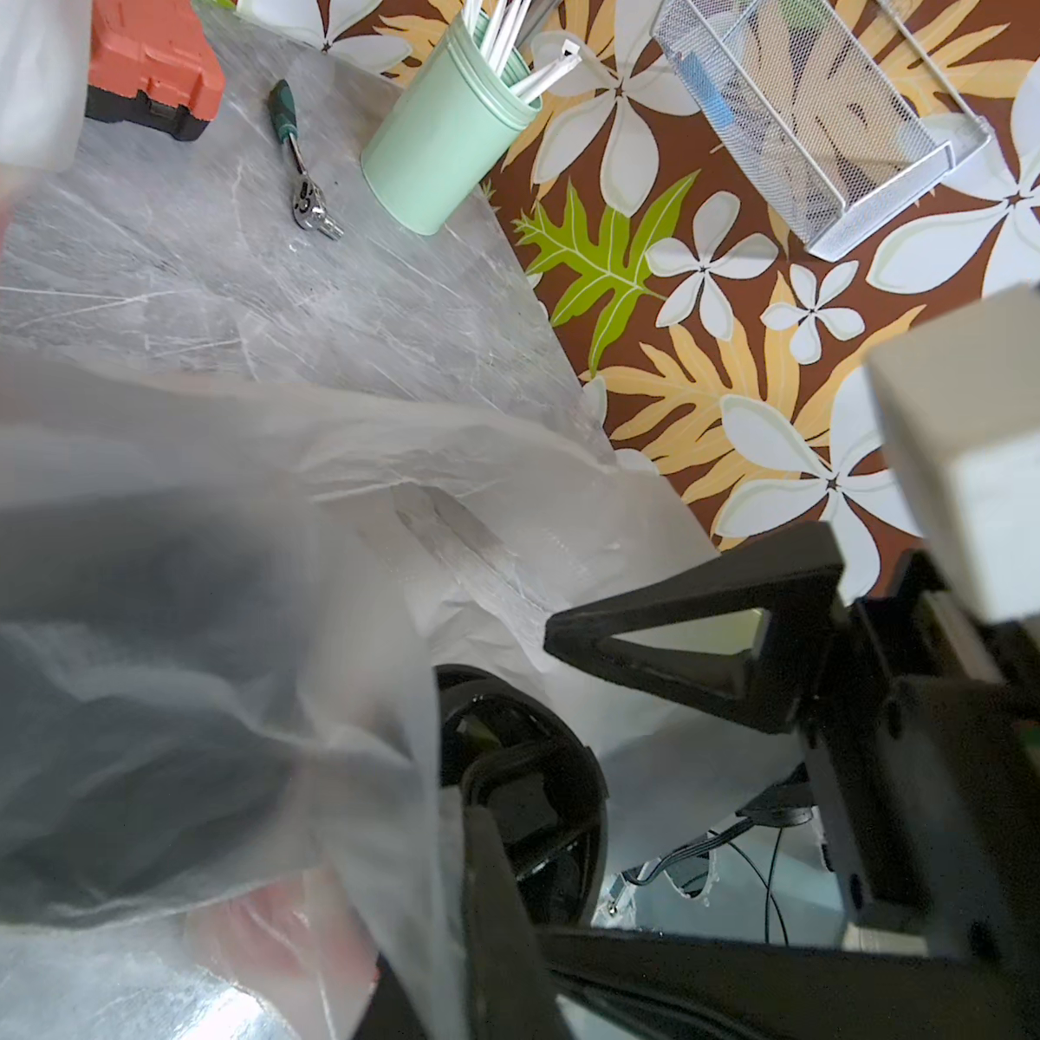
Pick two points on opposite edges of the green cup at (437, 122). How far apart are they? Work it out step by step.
True span: about 10.3 cm
Opposite edges: (401, 97), (495, 163)
Span in the image = sqrt((495 - 401)^2 + (163 - 97)^2) = 115 px
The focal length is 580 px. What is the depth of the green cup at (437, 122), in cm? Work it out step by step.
Distance from the camera = focal length * true span / span in the image = 580 * 10.3 / 115 = 51.9 cm
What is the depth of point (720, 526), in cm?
74.2
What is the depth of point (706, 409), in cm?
72.3
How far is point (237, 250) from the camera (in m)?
0.433
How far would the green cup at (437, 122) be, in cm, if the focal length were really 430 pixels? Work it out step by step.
Distance from the camera = focal length * true span / span in the image = 430 * 10.3 / 115 = 38.5 cm
